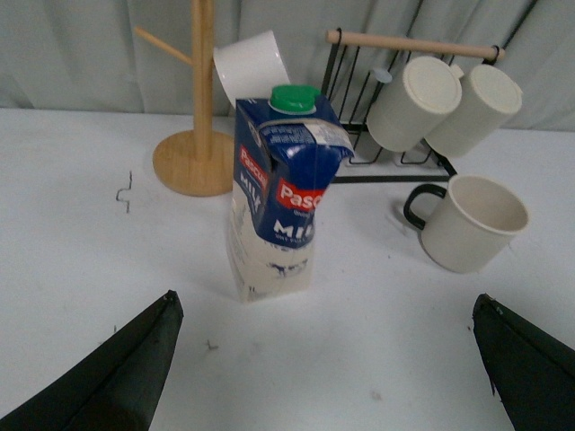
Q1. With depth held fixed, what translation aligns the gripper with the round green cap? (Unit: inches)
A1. left: 0.2 inches / up: 0.8 inches

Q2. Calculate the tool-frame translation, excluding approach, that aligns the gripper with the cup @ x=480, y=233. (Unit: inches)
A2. right: 7.4 inches / down: 4.8 inches

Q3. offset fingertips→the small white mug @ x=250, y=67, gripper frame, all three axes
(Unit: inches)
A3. left: 1.8 inches / up: 0.9 inches / forward: 12.3 inches

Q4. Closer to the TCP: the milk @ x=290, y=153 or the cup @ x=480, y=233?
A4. the milk

